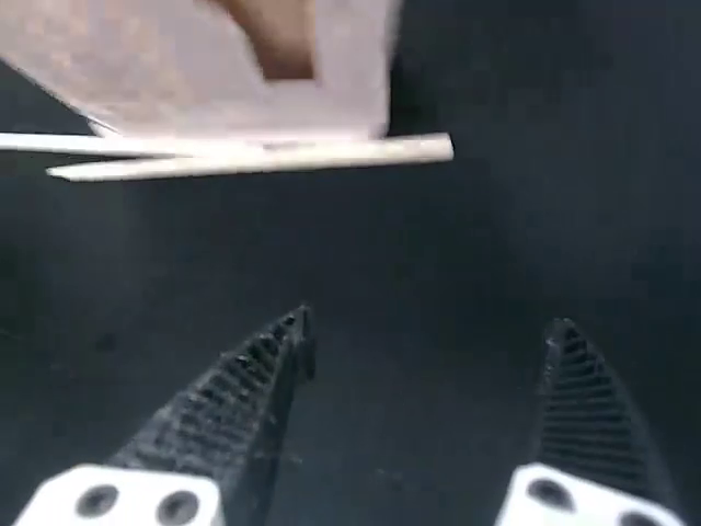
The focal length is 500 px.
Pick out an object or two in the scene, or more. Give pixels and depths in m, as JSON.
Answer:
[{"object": "basket", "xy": [220, 77], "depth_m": 0.186}, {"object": "loose chopsticks", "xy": [252, 152], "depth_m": 0.252}]

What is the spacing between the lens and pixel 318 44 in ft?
0.546

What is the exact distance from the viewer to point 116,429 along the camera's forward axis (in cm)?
24.0

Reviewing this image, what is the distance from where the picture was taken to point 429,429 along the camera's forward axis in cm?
23.4

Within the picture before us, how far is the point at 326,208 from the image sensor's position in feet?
0.821

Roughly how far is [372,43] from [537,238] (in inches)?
5.12

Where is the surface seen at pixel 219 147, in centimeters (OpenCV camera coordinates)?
(-6.3, -5.5, 25.1)

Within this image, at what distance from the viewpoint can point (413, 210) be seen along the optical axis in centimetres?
24.8

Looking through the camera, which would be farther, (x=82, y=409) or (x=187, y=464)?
(x=82, y=409)

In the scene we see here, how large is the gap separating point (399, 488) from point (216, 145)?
0.187 metres

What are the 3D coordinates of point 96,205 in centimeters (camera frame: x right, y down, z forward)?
(-12.7, -2.6, 25.6)

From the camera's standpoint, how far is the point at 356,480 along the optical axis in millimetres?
233

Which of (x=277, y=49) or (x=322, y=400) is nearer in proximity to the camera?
(x=277, y=49)

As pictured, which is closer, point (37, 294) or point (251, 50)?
point (251, 50)

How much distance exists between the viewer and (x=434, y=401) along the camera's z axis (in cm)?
23.6

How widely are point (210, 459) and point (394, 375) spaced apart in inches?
6.37

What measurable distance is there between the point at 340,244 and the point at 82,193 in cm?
13.6

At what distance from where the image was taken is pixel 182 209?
253 millimetres
